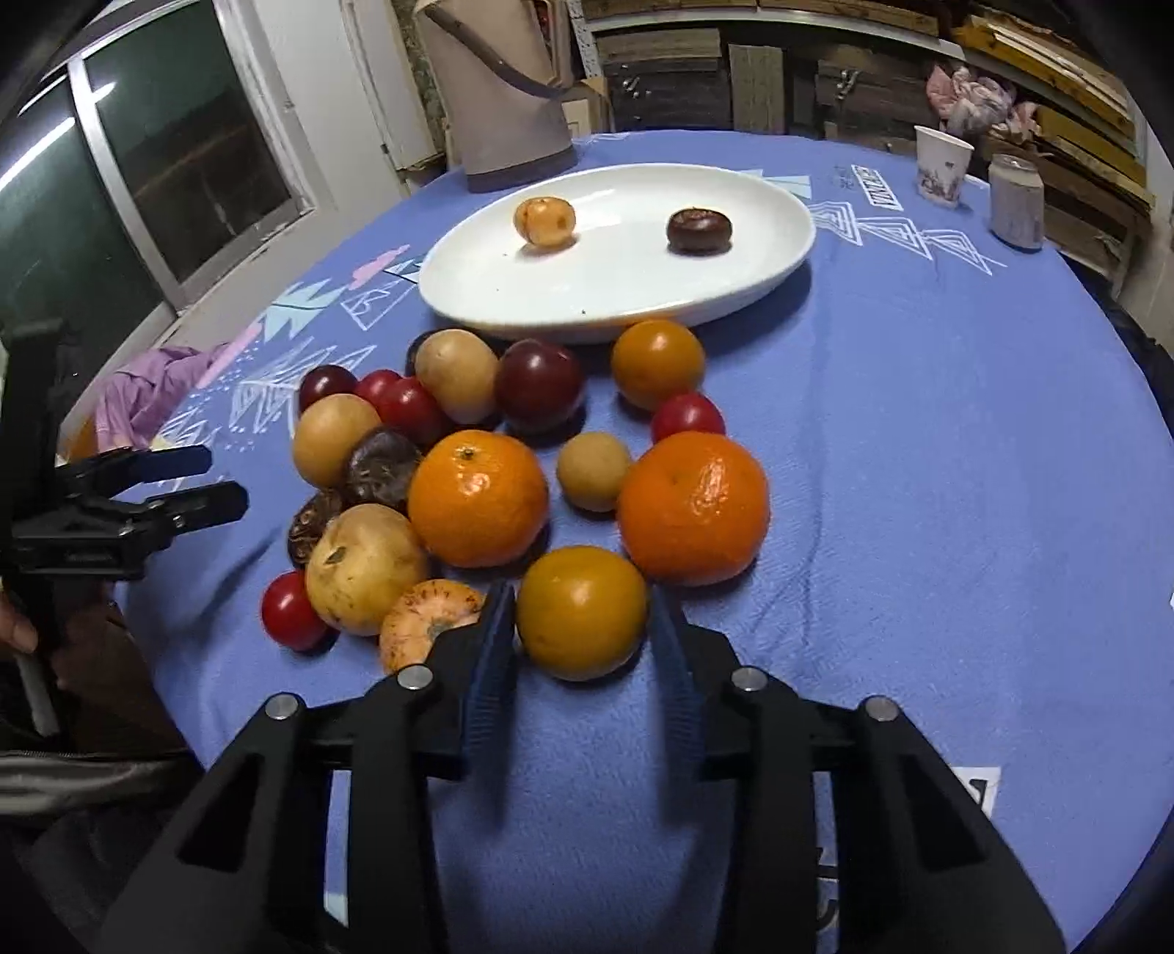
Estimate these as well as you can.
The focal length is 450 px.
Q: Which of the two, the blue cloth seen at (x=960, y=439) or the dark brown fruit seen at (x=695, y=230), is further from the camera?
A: the dark brown fruit
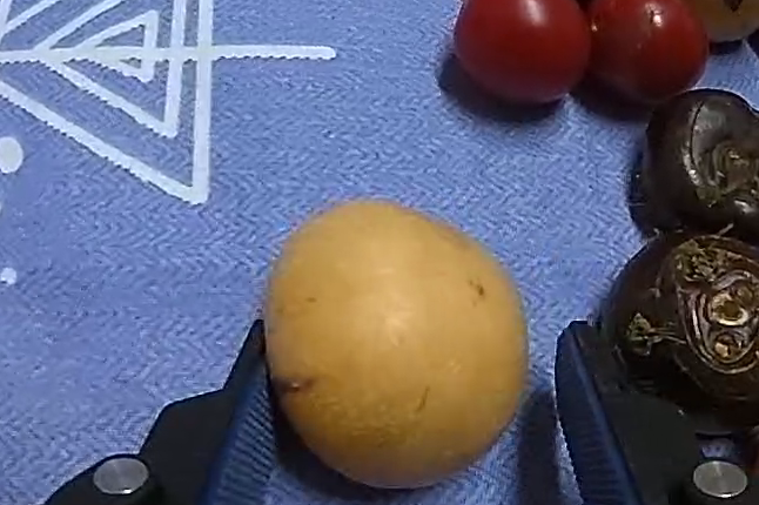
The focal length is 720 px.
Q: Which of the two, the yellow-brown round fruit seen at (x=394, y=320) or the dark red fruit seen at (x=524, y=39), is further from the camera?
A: the dark red fruit
